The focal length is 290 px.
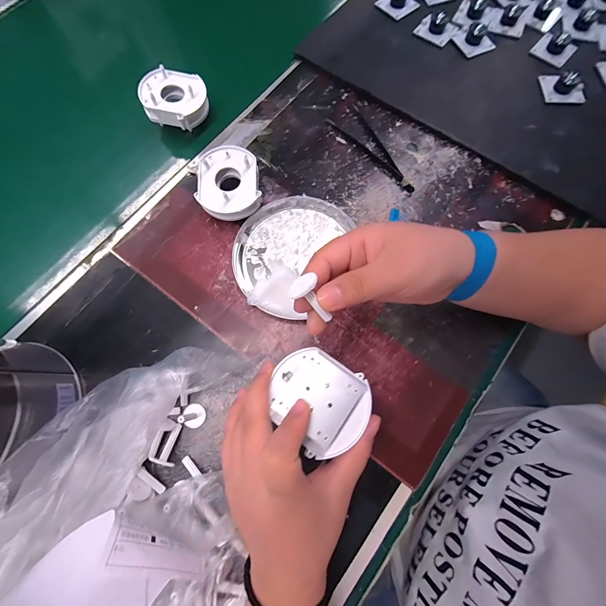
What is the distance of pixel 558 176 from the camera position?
0.315m

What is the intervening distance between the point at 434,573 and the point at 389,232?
0.845 ft

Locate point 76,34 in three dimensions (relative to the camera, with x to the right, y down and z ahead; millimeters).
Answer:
(-392, -465, 506)

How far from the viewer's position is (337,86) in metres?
0.365

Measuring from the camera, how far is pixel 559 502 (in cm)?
18.6

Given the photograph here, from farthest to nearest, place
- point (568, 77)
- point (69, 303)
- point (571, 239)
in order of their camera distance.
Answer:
point (568, 77), point (69, 303), point (571, 239)

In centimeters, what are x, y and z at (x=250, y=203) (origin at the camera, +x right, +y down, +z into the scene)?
(-5.2, -9.7, 28.7)

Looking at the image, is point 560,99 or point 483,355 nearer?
point 483,355

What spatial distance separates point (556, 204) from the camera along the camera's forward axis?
0.310 m

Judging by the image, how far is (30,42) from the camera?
488 mm

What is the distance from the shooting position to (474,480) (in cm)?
23.7

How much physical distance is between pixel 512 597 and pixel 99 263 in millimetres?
421

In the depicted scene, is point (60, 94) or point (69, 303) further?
point (60, 94)

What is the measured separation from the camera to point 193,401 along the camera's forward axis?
26.5cm

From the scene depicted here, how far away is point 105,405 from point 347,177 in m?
0.316

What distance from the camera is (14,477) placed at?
200 millimetres

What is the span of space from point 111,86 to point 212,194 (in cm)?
54.9

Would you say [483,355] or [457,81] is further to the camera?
[457,81]

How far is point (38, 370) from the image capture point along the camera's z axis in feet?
0.771

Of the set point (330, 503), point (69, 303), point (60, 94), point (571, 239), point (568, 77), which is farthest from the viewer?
point (60, 94)

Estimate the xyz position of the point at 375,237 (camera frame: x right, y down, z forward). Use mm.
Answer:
(46, -42, 188)

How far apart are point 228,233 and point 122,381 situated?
0.171 m

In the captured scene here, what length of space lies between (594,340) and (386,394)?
0.567ft
